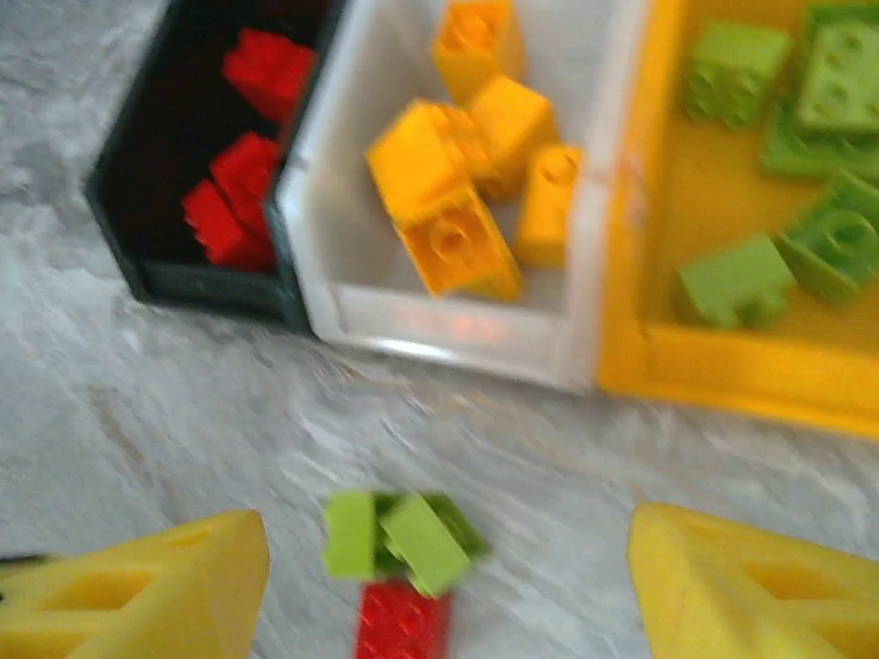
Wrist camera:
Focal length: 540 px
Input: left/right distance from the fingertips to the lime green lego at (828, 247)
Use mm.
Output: right by 133
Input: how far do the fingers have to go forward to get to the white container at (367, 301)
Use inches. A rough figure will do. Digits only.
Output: 5
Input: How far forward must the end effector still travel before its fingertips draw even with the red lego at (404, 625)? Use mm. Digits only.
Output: 62
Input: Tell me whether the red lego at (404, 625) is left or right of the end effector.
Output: left
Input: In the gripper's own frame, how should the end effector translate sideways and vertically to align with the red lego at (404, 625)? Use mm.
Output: left by 14, then down by 110
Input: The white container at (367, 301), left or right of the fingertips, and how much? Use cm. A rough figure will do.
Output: left by 3
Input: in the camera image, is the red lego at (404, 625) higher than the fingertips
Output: no
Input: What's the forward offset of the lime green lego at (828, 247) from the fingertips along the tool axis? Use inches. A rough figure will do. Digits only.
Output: 4
